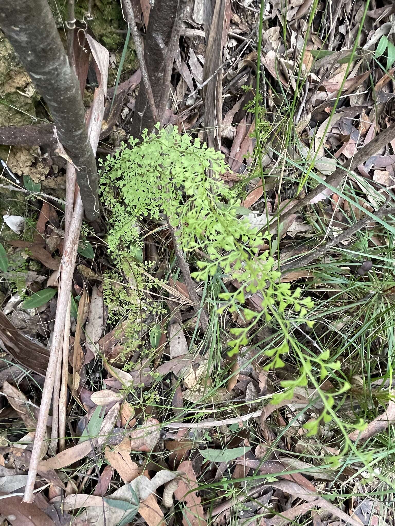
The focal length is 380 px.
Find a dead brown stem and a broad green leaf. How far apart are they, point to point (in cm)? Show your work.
Dead brown stem: at (188, 278), depth ≈ 56.5 cm
Broad green leaf: at (223, 454), depth ≈ 59.2 cm
Offset in the image plane ≈ 28.4 cm
Depth offset = 59.2 − 56.5 = 2.7 cm
Distance = √(offset in the image plane² + depth offset²) = √(28.4² + 2.7²) = 28.5 cm
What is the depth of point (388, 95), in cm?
72.3
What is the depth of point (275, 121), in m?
0.673
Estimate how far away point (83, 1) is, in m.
0.495
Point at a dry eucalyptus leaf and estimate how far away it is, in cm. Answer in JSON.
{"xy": [123, 461], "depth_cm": 56.6}
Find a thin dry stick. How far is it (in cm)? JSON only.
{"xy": [55, 346], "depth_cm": 52.5}
